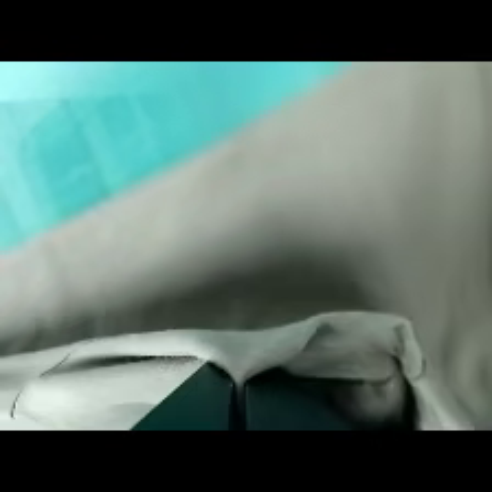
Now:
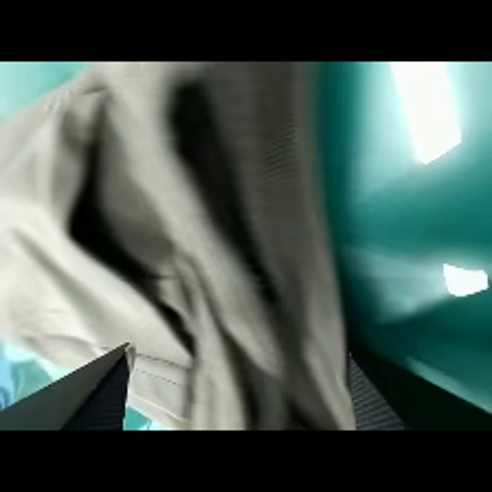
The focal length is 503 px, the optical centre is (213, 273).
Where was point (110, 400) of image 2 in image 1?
on the gripper
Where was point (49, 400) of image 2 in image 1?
on the gripper
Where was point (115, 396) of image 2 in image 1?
on the gripper
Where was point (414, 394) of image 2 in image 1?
on the gripper
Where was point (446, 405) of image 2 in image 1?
on the gripper
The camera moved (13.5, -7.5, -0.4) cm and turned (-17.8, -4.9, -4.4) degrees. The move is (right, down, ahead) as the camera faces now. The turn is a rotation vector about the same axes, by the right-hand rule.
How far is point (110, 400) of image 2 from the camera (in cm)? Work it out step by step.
Match in image 1: it moves with the camera, so can't triangulate
Depth by eye ~ 17.0 cm
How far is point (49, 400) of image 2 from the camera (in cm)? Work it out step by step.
Match in image 1: it moves with the camera, so can't triangulate
Depth by eye ~ 14.3 cm
